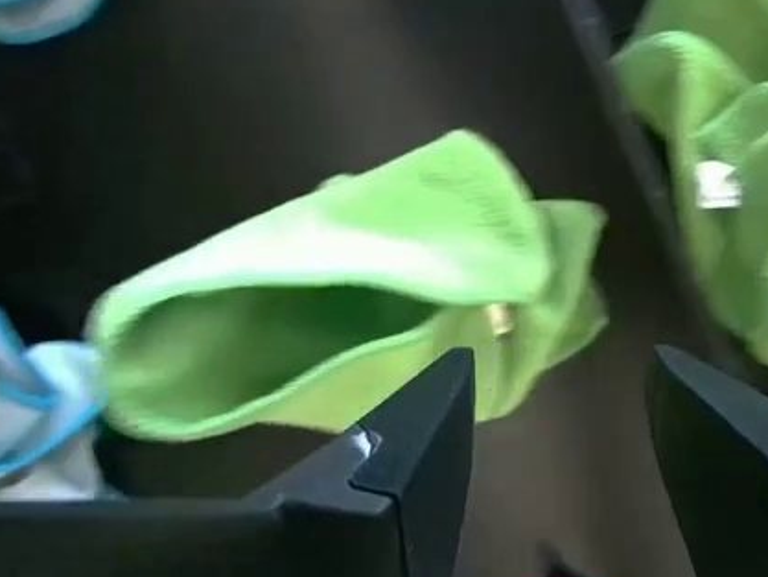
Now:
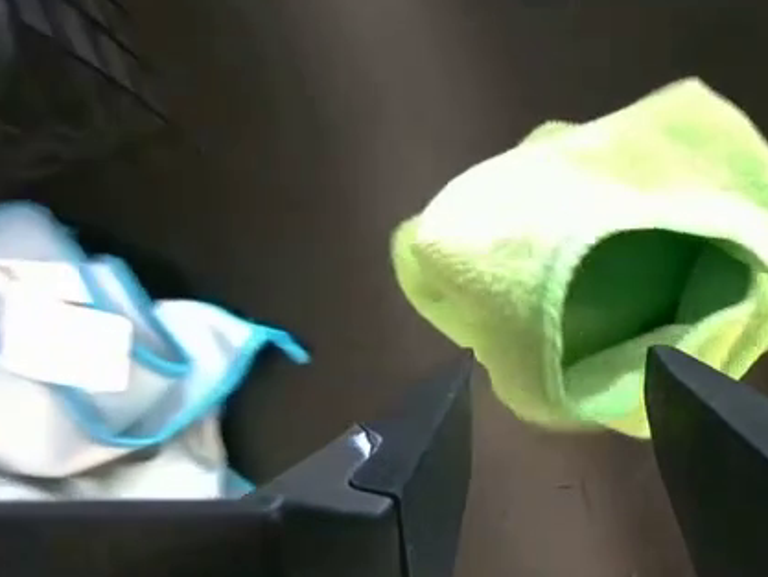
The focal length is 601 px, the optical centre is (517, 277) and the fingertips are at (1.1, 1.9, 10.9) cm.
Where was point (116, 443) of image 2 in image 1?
out of view
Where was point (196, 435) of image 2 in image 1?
[66, 459]
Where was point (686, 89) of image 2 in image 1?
[449, 140]
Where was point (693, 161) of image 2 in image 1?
[447, 200]
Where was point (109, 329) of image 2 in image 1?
out of view
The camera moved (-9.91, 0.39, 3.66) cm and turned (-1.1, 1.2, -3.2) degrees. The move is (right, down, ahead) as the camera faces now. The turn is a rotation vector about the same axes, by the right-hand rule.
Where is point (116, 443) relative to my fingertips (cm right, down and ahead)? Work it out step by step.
In image 1: out of view, so can't triangulate
Depth ≈ 24.1 cm
Right of the camera ≈ -16.3 cm
Down from the camera ≈ 6.7 cm
Offset = (right, down, depth) − fingertips = (-16.3, 6.7, 24.1) − (1.1, 1.9, 10.9) = (-17.4, 4.8, 13.2) cm
Between the fingers? no
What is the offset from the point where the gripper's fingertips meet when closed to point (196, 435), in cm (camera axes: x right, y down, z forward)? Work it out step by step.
In image 1: (66, 459)
Lens distortion: small
Without the rotation = (66, 459) rotated by (1.1, -1.2, 3.2) degrees = (39, 423)
Shift in x = 39 − 196 = -157 px
Pixels from centre = 39 − 517 = -478 px
Depth = (focal length × move right − pixels from centre × move ahead) / shift = (601 × (-9.91) − (-478) × 3.66) / (-157) = (-5955.91 − (-1749.48)) / (-157) = -4206.43 / (-157) = 26.8 cm
Right of the camera ≈ -14.5 cm
Down from the camera ≈ 7.1 cm
Offset = (right, down, depth) − fingertips = (-14.5, 7.1, 26.8) − (1.1, 1.9, 10.9) = (-15.6, 5.2, 15.9) cm
Between the fingers? no
